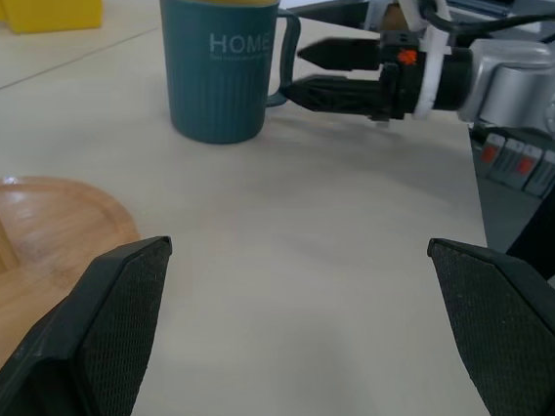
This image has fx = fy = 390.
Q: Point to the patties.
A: I can't find the patties in this picture.
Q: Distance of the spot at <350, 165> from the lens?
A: Somewhere near 29.0 cm.
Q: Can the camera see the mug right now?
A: Yes
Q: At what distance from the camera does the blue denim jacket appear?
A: This photo doesn't show any blue denim jacket.
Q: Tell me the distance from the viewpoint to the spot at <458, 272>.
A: It's 8.9 cm away.
